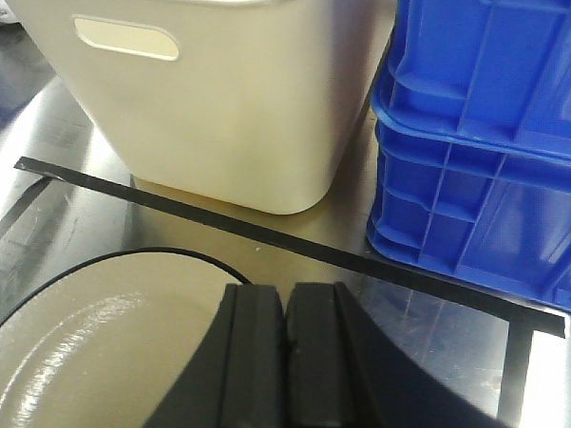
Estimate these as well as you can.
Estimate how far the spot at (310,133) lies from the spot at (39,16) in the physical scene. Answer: 8.2 in
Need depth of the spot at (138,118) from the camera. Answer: 15.4 in
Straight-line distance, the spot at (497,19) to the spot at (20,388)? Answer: 14.6 in
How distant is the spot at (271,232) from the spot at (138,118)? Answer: 6.0 in
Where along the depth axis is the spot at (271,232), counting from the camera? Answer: 17.0 in
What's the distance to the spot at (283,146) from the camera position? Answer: 14.4 in
